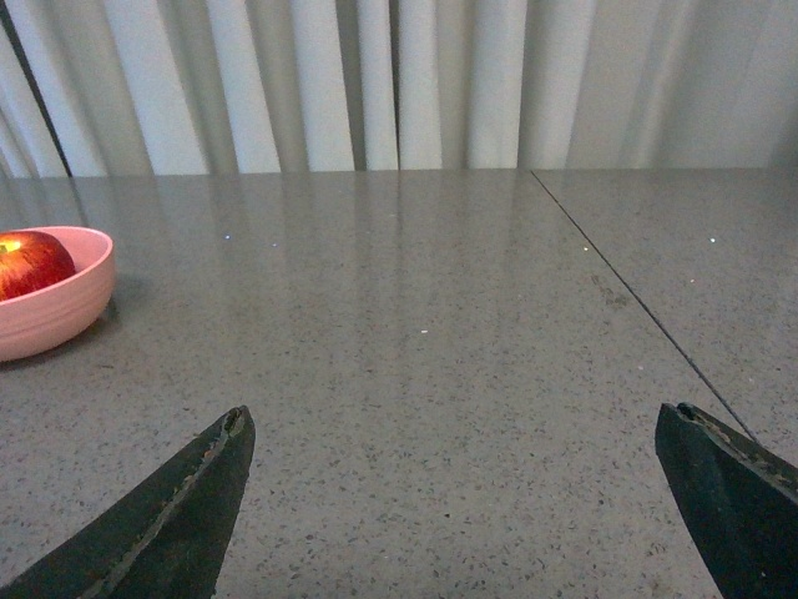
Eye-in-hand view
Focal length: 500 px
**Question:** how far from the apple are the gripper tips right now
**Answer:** 33.7 centimeters

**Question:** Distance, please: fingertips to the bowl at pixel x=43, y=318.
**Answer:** 29.4 centimeters

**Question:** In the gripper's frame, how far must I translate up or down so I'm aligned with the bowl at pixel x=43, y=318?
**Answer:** down by 8.4 centimeters

